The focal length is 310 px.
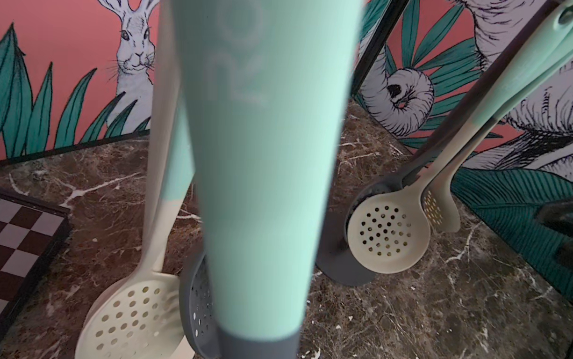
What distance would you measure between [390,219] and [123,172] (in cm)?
42.4

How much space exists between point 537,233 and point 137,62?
0.921 m

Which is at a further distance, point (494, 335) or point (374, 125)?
point (374, 125)

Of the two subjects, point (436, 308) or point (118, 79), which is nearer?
point (118, 79)

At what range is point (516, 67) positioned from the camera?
300 mm

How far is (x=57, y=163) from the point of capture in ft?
1.548

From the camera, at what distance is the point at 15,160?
0.466 meters

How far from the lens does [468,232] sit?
734mm

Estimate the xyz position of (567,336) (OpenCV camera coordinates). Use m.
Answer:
(0.516, 0.275, 0.633)

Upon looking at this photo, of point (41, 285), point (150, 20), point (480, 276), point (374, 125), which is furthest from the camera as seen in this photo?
point (374, 125)

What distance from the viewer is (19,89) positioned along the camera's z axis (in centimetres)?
42.0

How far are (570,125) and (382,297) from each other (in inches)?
20.63

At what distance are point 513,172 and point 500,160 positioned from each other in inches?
1.47

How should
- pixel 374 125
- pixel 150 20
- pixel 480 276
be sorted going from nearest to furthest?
pixel 150 20 → pixel 480 276 → pixel 374 125

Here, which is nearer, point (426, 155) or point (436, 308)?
point (426, 155)

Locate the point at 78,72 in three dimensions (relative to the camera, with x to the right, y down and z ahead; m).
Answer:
(-0.324, -0.155, 0.462)

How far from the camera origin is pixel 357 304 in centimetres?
51.1

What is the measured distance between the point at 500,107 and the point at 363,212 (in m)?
0.181

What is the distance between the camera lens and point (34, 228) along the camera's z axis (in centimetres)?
36.3

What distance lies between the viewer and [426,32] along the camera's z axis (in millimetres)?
852

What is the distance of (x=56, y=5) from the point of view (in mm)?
394

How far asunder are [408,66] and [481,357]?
666 millimetres

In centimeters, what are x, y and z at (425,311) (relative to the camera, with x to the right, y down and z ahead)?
(23.1, 21.0, 55.2)
